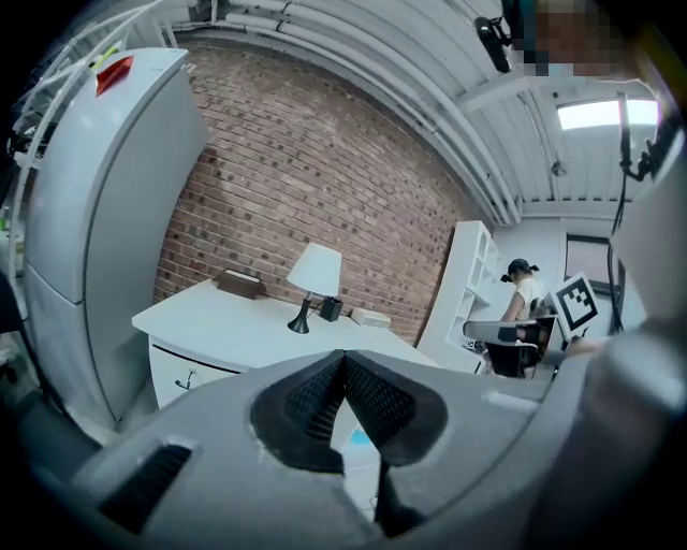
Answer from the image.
At what distance from the camera does the surface at x=467, y=169 appear in centimetres?
Answer: 134.8 cm
What's the camera depth reading for the lamp at x=315, y=273 in centimetres?
Answer: 57.8 cm
Need depth of the surface at x=443, y=298 from the camera. In centimetres, please.
Answer: 137.0 cm
Please determine whether the surface at x=422, y=227 is closer to the camera than the surface at x=368, y=139. Yes or no?
Answer: no
How do the surface at x=310, y=124 and the surface at x=305, y=345 compare, which is closer to the camera?
Answer: the surface at x=305, y=345
How far off is the surface at x=290, y=246 from whoever took this picture in centimetres?
Answer: 93.0 cm
How far is the surface at x=305, y=345 to the lamp at x=315, y=273 in centimetres?
Answer: 26.8 cm
